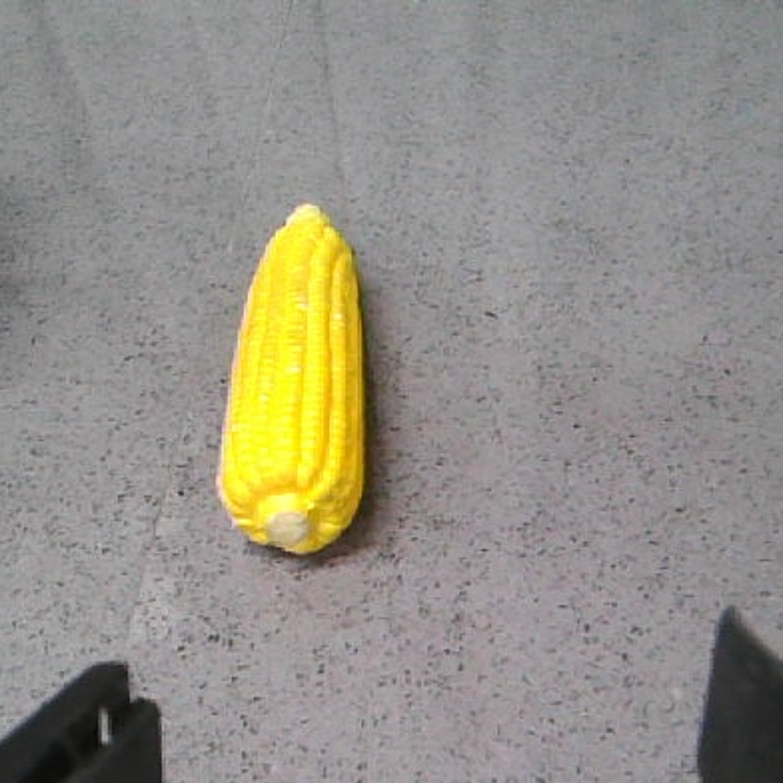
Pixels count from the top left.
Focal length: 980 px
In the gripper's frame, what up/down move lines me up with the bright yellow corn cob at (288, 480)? Down: 4.6 cm
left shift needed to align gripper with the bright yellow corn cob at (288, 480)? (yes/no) Yes
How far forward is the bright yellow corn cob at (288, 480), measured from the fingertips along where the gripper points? About 19.2 cm
